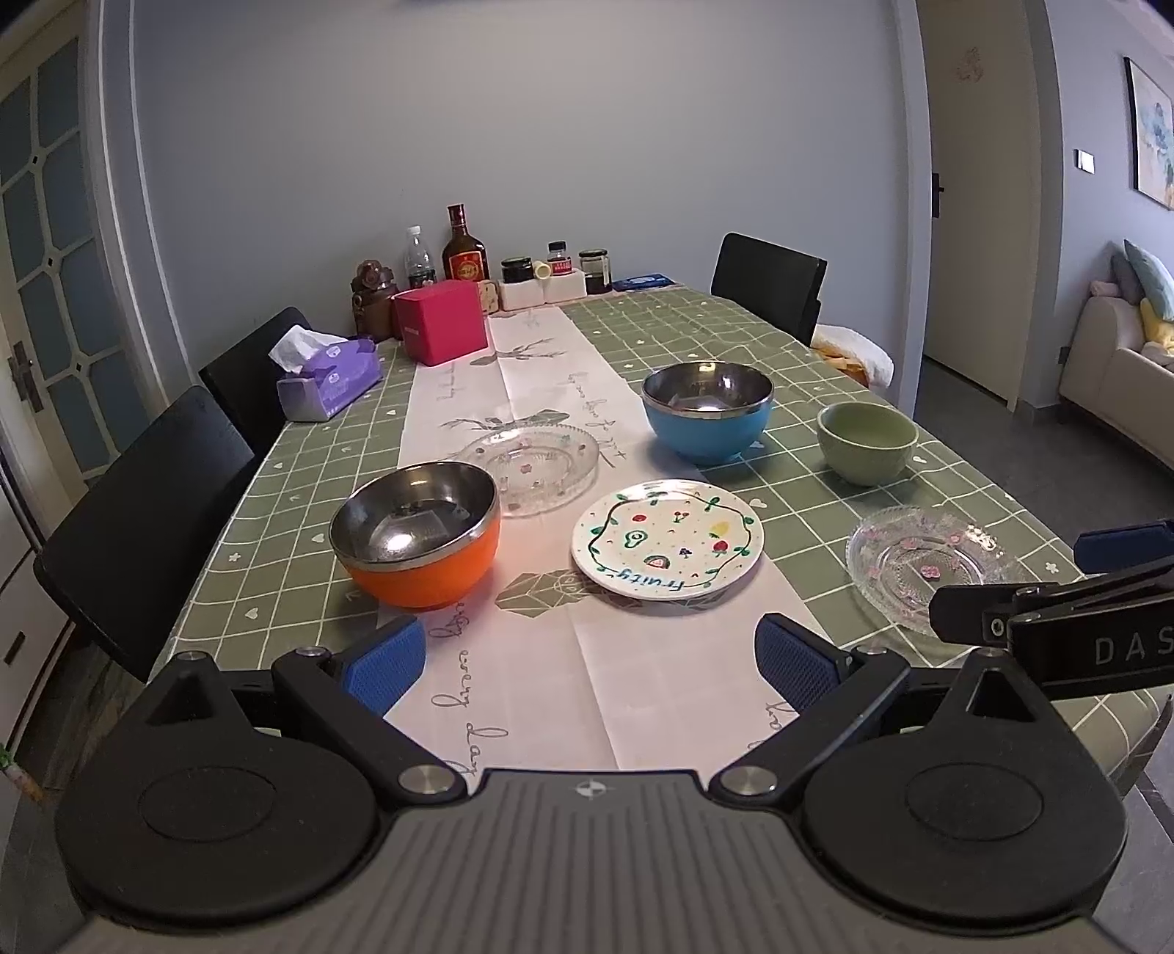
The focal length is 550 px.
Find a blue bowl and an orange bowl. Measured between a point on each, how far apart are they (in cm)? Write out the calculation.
Blue bowl: at (715, 389), depth: about 54.4 cm
Orange bowl: at (417, 534), depth: about 39.9 cm
Gap across the image: about 29.2 cm
Depth gap = 54.4 - 39.9 = 14.5 cm
Distance = sqrt(gap across the image^2 + depth gap^2) = sqrt(29.2^2 + 14.5^2) = 32.6 cm
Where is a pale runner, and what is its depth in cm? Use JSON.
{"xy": [596, 684], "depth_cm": 31.8}
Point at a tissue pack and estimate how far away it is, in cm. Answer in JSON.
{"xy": [336, 376], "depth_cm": 74.0}
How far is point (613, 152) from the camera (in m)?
1.09
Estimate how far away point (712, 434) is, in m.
0.47
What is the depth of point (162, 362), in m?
1.07
